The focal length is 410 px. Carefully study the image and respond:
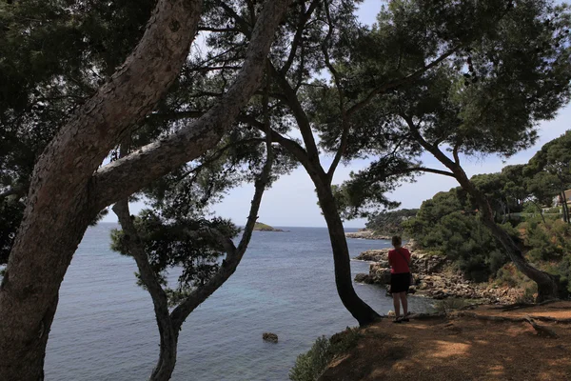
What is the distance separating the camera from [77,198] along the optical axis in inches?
104

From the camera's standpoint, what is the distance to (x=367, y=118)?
33.5 ft

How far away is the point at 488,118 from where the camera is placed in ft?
29.0

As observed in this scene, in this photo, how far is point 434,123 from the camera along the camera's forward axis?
10.4 meters

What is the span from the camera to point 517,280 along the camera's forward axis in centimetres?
2244

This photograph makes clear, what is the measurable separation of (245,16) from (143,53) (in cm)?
560

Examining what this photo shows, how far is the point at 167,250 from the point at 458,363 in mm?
4497

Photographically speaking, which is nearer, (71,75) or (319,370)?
(71,75)

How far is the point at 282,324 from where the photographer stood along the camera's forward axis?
58.4 ft

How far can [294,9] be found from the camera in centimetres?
754

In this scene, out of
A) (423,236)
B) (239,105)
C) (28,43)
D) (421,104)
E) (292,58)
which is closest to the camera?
(239,105)

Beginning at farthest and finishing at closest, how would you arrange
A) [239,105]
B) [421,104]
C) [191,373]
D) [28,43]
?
[191,373] > [421,104] > [28,43] > [239,105]

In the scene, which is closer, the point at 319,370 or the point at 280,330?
the point at 319,370

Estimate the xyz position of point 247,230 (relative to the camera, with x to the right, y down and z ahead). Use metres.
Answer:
(-0.45, 0.49, 4.93)

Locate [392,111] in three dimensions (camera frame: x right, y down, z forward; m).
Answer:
(2.70, -1.98, 10.30)

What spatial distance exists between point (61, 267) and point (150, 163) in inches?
35.7

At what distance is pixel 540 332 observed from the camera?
17.5 feet

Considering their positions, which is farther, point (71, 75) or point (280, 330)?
point (280, 330)

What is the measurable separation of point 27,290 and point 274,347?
1260 centimetres

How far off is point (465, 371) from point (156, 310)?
3599 mm

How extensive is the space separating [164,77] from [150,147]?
520mm

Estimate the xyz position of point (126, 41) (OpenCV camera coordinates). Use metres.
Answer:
(-2.12, -1.98, 5.45)

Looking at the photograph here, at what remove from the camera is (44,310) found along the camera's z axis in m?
2.77
